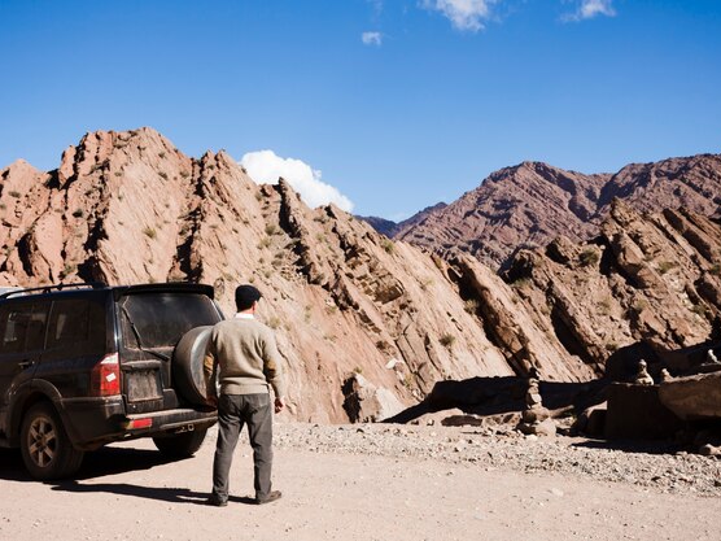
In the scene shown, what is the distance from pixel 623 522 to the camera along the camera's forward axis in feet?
18.1

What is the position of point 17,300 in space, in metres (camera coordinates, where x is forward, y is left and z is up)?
(7.93, 4.17, -0.36)

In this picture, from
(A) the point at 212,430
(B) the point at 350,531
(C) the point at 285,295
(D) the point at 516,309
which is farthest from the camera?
(D) the point at 516,309

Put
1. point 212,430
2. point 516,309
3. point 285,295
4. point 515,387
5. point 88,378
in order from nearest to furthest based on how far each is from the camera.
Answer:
point 88,378
point 212,430
point 515,387
point 285,295
point 516,309

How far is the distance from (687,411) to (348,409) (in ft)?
62.6

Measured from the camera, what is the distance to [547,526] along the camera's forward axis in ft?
17.8

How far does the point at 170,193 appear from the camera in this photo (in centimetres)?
3677

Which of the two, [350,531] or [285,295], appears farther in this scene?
[285,295]

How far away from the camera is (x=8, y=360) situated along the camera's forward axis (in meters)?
7.52

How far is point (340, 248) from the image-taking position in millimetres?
37803

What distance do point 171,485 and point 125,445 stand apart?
3.14 meters

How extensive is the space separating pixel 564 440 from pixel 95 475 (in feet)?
23.7

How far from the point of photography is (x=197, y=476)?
24.4 ft

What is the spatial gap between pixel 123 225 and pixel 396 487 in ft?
94.9

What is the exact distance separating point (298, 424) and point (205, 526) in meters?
7.27

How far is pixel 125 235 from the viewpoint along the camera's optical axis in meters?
32.2

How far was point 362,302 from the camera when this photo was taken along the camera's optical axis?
1356 inches

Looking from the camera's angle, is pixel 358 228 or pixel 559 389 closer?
pixel 559 389

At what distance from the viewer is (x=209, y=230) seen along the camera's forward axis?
3289 cm

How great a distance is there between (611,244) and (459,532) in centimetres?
4325

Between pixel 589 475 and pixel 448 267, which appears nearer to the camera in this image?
pixel 589 475

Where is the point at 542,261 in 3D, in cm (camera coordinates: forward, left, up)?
(4397, -1219, 61)

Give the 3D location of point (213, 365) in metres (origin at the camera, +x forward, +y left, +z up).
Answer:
(6.14, 1.38, -0.89)
